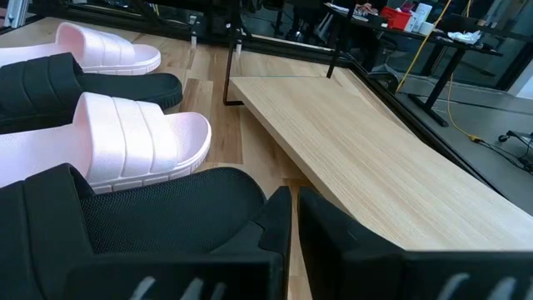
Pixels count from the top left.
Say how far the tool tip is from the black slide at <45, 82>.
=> 30.0 cm
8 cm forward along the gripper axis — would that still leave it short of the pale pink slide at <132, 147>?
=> yes
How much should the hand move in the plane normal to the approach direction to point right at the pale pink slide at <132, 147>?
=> left by 12.9 cm and down by 2.2 cm
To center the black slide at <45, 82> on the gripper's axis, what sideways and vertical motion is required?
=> left by 23.9 cm and up by 2.4 cm
